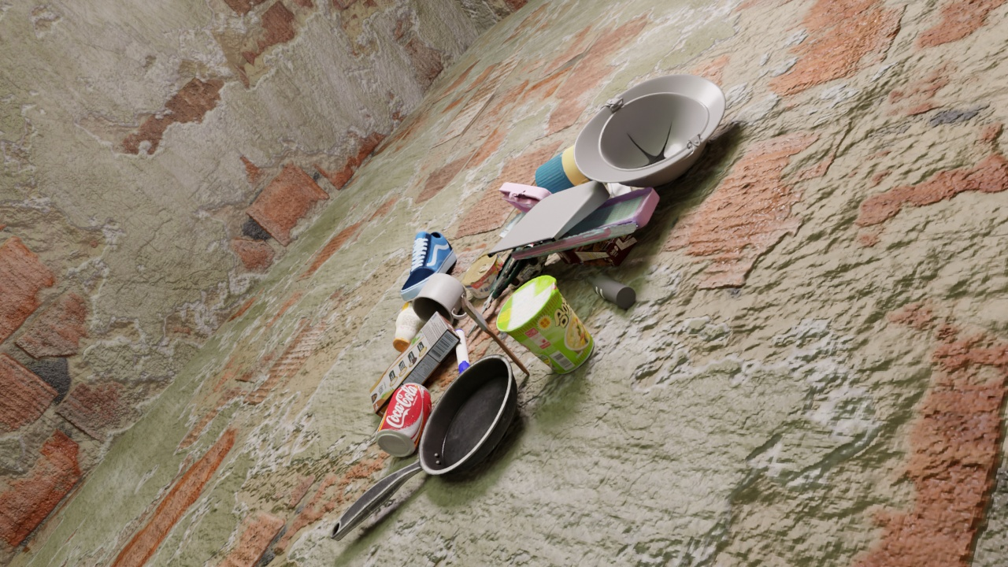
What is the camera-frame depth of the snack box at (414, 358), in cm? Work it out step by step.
Edges: (449, 324), (374, 412)
True size across the line of sight ≈ 20.0 cm
Size in pixels = √((449 - 374)² + (412 - 324)²) = 116 px
Focal length ≈ 720 px
Depth = focal length × true size / size in pixels = 720 × 20.0 / 116 = 124.1 cm
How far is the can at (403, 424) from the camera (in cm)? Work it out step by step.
Edges: (418, 383), (390, 455)
True size across the line of sight ≈ 11.8 cm
Size in pixels = √((418 - 390)² + (455 - 383)²) = 77 px
Depth = focal length × true size / size in pixels = 720 × 11.8 / 77 = 110.3 cm
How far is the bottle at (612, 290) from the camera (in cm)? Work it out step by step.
Edges: (588, 278), (634, 303)
True size across the line of sight ≈ 7.4 cm
Size in pixels = √((634 - 588)² + (303 - 278)²) = 52 px
Depth = focal length × true size / size in pixels = 720 × 7.4 / 52 = 102.5 cm
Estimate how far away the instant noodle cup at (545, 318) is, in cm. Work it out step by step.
Edges: (517, 289), (573, 371)
True size across the line of sight ≈ 13.3 cm
Size in pixels = √((573 - 517)² + (371 - 289)²) = 99 px
Depth = focal length × true size / size in pixels = 720 × 13.3 / 99 = 96.7 cm
